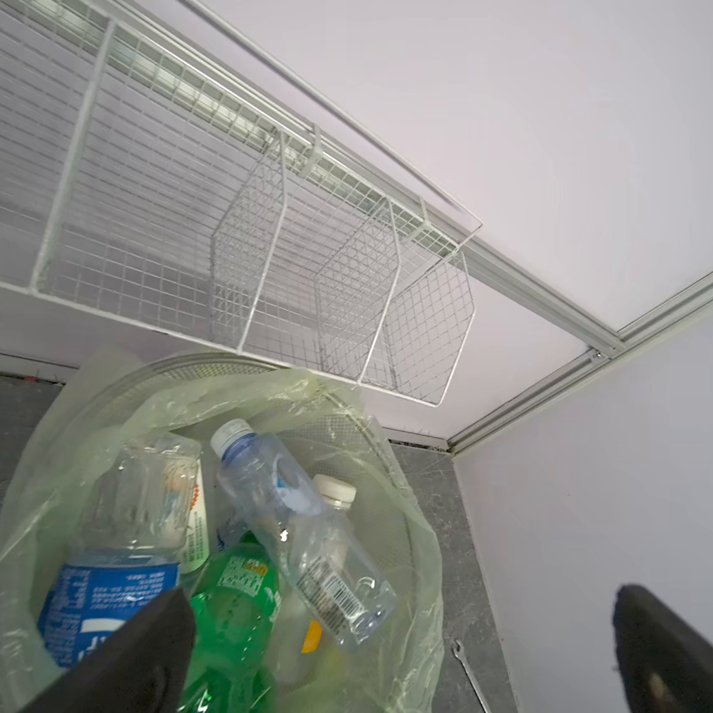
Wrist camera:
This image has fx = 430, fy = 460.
side shift to align with the white cap at (334, 490):
left 5.0 cm
